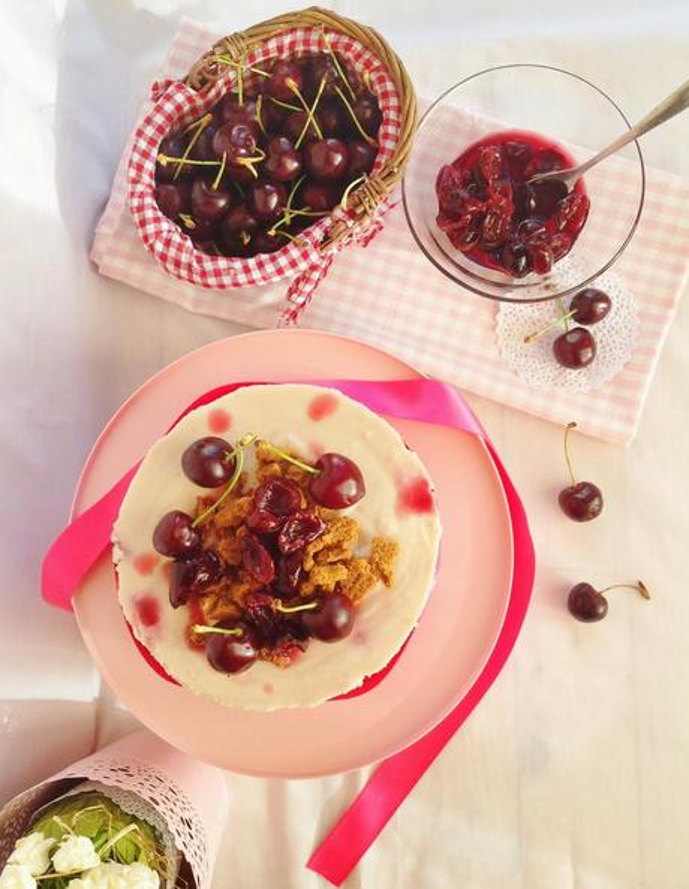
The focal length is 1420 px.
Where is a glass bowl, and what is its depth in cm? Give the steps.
Position in the image: (551, 121)
Edge pixels: (441, 98), (620, 250)
Apparent size = sqrt((620 - 441)**2 + (250 - 98)**2) = 235 px
Real size ~ 12.4 cm
Distance from the camera = focal length * real size / apparent size = 1420 * 12.4 / 235 = 74.9 cm
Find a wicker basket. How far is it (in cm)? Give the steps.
Position in the image: (328, 226)
Edge pixels: (172, 274), (376, 35)
Apparent size = sqrt((376 - 172)**2 + (274 - 35)**2) = 314 px
Real size ~ 15.6 cm
Distance from the camera = focal length * real size / apparent size = 1420 * 15.6 / 314 = 70.5 cm
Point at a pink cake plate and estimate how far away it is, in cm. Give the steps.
Position in the image: (438, 627)
Edge pixels: (219, 343), (384, 756)
Apparent size = sqrt((384 - 219)**2 + (756 - 343)**2) = 445 px
Real size ~ 21.5 cm
Distance from the camera = focal length * real size / apparent size = 1420 * 21.5 / 445 = 68.6 cm
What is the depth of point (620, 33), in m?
0.788
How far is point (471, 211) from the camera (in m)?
0.693
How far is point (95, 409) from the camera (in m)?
0.757
